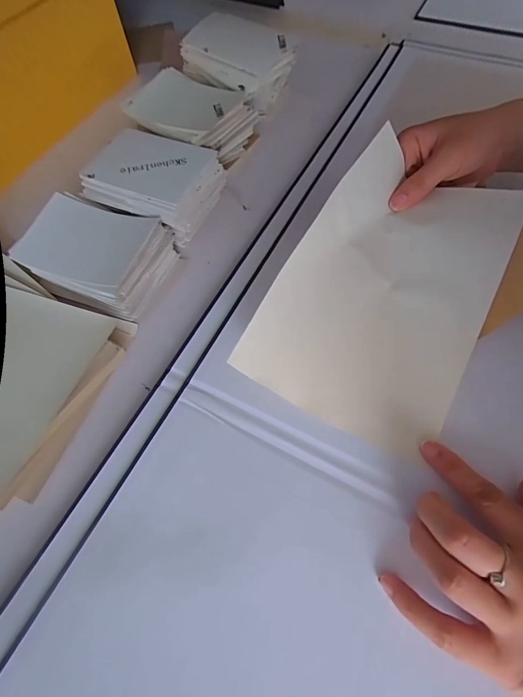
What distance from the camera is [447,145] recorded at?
0.894ft

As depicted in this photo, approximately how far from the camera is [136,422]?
10.33 inches

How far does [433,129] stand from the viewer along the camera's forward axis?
28.7 cm

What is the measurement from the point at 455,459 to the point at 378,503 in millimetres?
57

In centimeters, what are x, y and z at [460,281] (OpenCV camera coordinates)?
(15.4, -5.1, 26.5)

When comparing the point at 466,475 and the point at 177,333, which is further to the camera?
the point at 177,333

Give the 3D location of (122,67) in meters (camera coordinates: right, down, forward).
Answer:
(-0.195, -0.392, 0.484)

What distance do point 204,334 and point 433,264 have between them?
196 mm

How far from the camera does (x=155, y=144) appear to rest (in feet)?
1.14

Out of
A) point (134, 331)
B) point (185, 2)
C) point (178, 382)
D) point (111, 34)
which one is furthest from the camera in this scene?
point (185, 2)

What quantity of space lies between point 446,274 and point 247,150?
27.3 cm

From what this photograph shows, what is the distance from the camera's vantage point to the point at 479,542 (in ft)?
0.56

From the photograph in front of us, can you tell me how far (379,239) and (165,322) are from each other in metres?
0.20

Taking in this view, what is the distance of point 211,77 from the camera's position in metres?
0.41

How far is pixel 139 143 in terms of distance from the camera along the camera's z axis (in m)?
0.35

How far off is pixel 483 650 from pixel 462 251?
0.25 metres

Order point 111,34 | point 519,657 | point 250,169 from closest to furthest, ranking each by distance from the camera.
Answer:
1. point 519,657
2. point 250,169
3. point 111,34

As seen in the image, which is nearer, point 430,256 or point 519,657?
point 519,657

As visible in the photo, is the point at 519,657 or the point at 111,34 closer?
the point at 519,657

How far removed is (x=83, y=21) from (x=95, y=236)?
1.002 feet

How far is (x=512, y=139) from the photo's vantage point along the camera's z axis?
282 mm

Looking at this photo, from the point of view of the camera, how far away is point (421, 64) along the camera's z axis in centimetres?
45.0

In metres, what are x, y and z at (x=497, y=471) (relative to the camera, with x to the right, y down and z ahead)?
(0.152, 0.079, 0.220)
